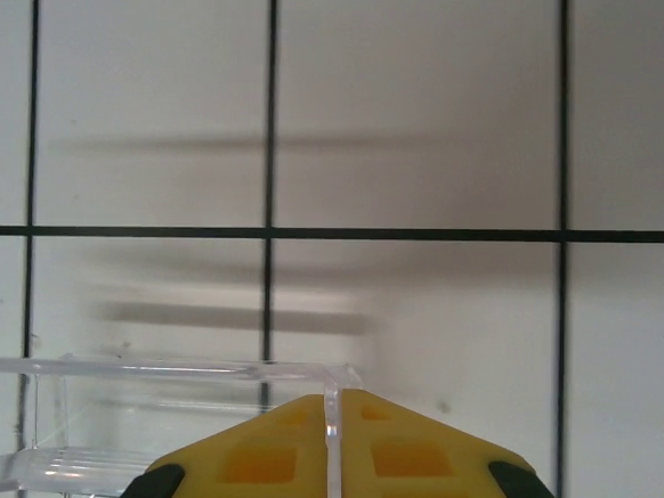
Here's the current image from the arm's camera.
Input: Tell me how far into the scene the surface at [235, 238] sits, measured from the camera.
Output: Its depth is about 0.164 metres.
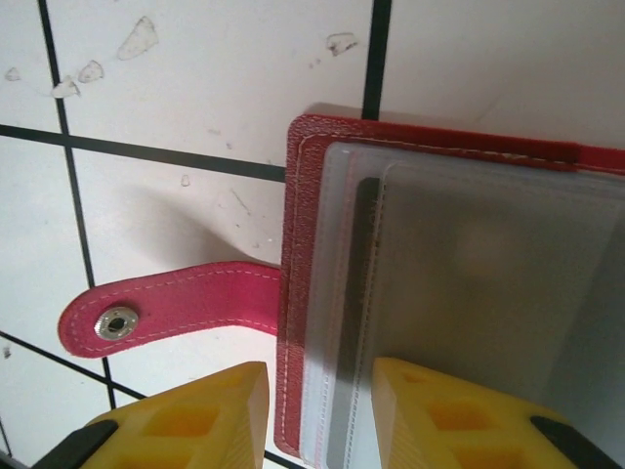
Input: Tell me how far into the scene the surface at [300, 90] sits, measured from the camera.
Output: Its depth is about 0.088 metres.
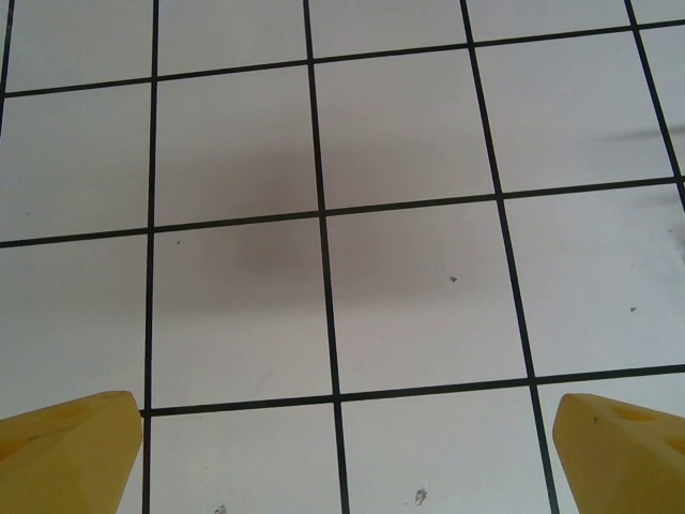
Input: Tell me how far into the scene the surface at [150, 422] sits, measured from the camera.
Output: Its depth is about 0.220 metres.
